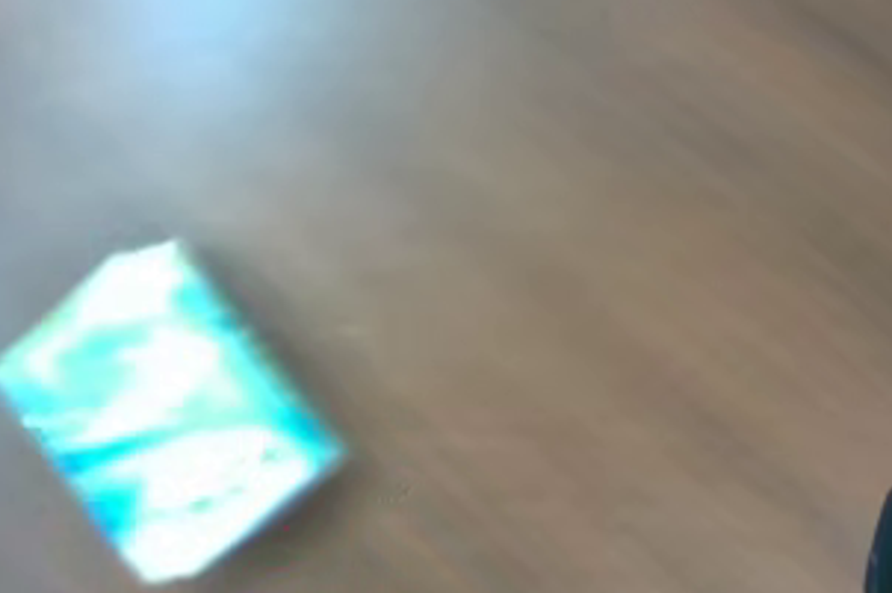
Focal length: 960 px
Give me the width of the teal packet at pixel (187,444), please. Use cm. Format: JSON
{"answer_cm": 6.1}
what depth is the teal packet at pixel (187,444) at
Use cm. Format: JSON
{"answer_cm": 25.1}
